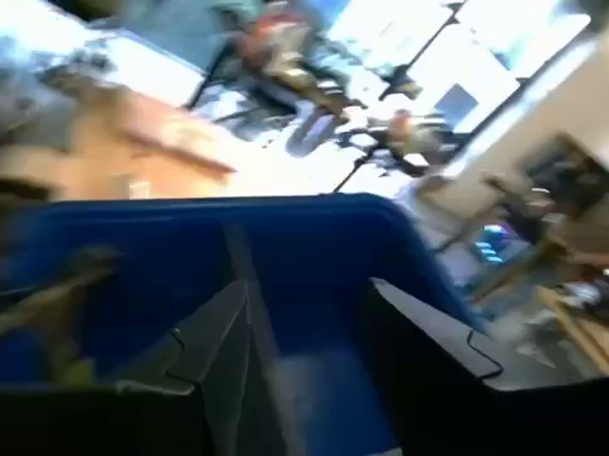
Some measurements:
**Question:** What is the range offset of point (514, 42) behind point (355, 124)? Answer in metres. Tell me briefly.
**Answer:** Estimated 0.60 m.

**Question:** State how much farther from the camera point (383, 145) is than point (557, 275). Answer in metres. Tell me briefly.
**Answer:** That's about 0.77 m.

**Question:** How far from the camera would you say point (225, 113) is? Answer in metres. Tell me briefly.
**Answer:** Roughly 2.54 m.

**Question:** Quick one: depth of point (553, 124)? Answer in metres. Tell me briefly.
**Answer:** 3.92 m or so.

